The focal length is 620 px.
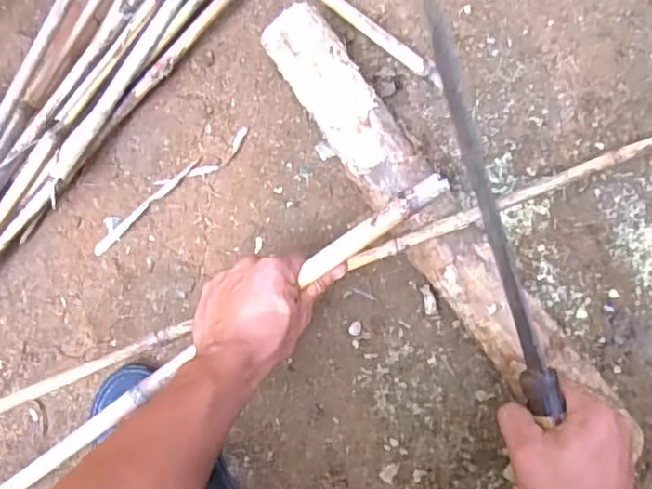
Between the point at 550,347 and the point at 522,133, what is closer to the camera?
the point at 550,347

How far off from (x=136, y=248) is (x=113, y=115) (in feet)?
0.446

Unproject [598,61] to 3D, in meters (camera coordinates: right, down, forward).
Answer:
(0.257, -0.172, 0.584)

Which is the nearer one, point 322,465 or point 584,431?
point 584,431

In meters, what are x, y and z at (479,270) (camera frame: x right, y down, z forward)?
(0.134, 0.022, 0.542)

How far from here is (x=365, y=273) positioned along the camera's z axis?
61.0 cm

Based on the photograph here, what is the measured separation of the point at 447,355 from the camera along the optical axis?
0.601 metres

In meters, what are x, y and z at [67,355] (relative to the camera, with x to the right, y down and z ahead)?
(-0.270, 0.116, 0.644)

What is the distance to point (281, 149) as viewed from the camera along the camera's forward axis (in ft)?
2.039

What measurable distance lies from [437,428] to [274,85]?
14.66 inches

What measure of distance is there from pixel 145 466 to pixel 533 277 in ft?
1.329

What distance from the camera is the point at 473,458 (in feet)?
1.934

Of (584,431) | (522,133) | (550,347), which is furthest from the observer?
(522,133)

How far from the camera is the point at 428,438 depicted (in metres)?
0.596

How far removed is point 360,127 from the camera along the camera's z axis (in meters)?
0.554

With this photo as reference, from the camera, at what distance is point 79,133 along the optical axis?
1.985 feet

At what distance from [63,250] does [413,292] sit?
14.39 inches

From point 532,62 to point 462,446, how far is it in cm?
37.3

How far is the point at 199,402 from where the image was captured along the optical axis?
0.383 m

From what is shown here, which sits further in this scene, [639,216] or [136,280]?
[136,280]

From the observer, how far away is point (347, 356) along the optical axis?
1.992 feet

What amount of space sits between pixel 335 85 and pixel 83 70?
0.257m

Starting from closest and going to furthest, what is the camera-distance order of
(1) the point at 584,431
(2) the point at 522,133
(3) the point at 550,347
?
(1) the point at 584,431
(3) the point at 550,347
(2) the point at 522,133
